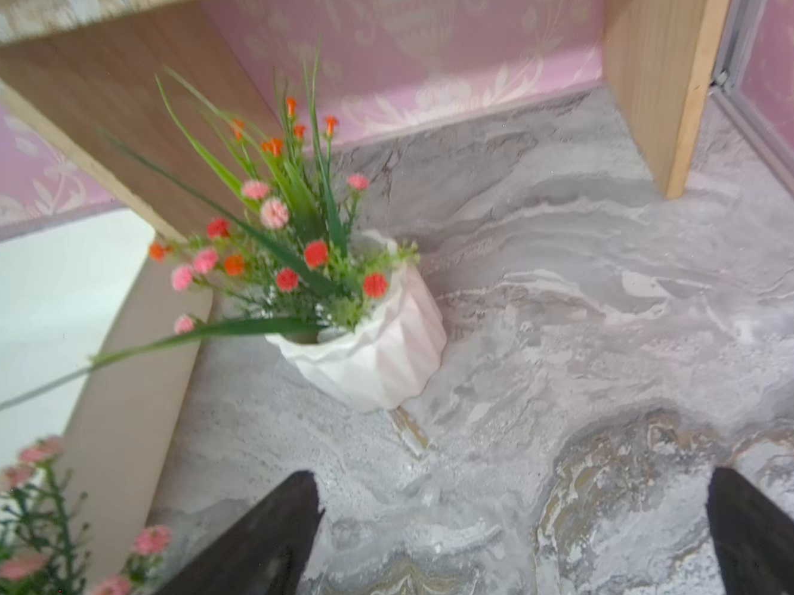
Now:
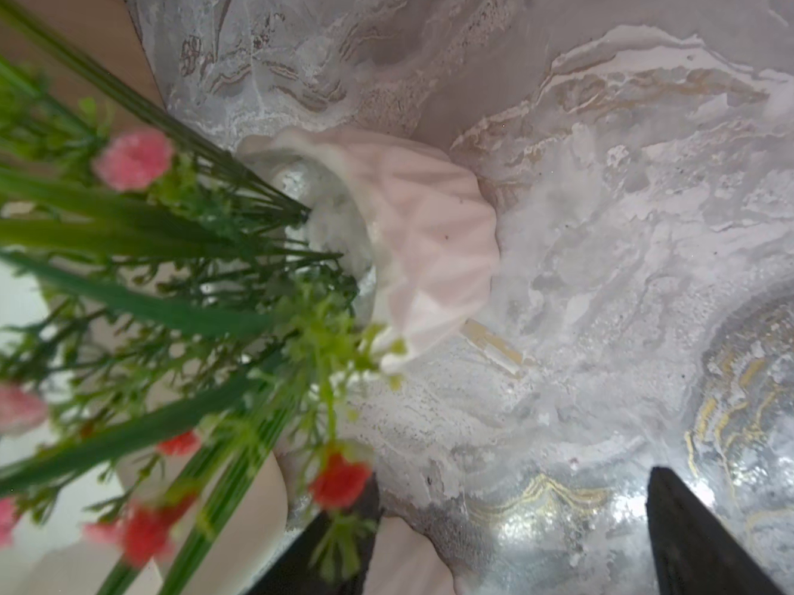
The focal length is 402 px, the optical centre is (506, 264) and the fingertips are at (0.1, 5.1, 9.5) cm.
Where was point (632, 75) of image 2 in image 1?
[542, 290]
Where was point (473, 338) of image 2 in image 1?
[397, 421]
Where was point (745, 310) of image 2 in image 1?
[584, 431]
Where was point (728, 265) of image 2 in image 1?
[577, 399]
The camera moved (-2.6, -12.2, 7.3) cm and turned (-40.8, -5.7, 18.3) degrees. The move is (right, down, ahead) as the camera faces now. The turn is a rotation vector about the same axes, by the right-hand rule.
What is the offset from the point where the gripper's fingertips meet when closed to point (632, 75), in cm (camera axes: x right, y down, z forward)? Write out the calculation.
Same point in image 1: (542, 290)
Lens distortion: small, but non-square pixels can throw off triangulation
Depth ≈ 16.4 cm
Right of the camera ≈ 5.1 cm
Down from the camera ≈ -7.2 cm
Offset = (right, down, depth) − fingertips = (5.1, -7.2, 16.4) − (0.1, 5.1, 9.5) = (5.0, -12.3, 6.9) cm
If I closed now, would that point be between the fingertips? no
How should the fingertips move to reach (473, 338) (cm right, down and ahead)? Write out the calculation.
Same point in image 1: (397, 421)
Lens distortion: small
Without the rotation = (397, 421) rotated by (40.8, 5.7, -18.3) degrees = (449, 146)
Shift in y = 146 − 338 = -192 px
Pixels from centre = 146 − 264 = -118 px
Depth = (focal length × move down − pixels from centre × move ahead) ÷ shift = (402 × (-12.2) − (-118) × 7.3) ÷ (-192) = (-4904.4 − (-861.4)) ÷ (-192) = -4043 ÷ (-192) = 21.1 cm
Right of the camera ≈ -1.8 cm
Down from the camera ≈ 3.6 cm
Offset = (right, down, depth) − fingertips = (-1.8, 3.6, 21.1) − (0.1, 5.1, 9.5) = (-1.9, -1.5, 11.6) cm
If I closed now, would that point be between the fingertips? no
